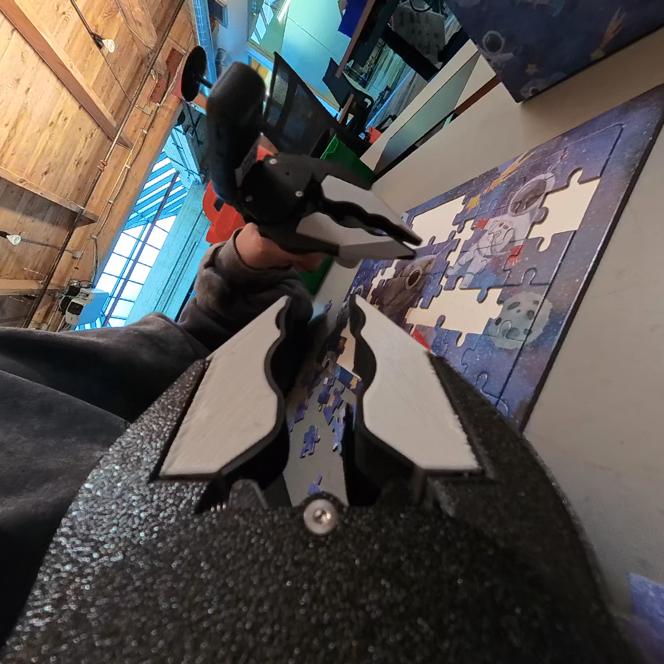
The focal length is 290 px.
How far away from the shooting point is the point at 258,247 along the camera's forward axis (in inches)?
12.13

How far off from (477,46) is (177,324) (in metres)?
0.437

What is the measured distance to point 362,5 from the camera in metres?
1.694

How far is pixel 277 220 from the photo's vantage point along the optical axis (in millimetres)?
248

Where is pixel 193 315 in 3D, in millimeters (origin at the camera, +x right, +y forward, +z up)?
(-197, 409, 24)

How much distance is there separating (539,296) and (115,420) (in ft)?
1.237

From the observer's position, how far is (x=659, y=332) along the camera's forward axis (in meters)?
0.108

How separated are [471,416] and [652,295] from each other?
0.328ft

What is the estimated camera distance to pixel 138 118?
4414 mm

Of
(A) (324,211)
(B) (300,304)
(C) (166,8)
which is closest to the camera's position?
(A) (324,211)

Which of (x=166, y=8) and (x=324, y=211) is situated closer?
(x=324, y=211)

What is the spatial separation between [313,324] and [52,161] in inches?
197.30

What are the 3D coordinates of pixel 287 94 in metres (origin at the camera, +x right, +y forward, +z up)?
(-0.188, 1.195, 0.976)

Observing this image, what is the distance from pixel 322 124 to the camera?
1.167 meters

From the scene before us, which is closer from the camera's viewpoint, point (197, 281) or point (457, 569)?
point (457, 569)

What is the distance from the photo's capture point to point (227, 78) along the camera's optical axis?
0.574 feet

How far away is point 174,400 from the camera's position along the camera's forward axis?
78mm
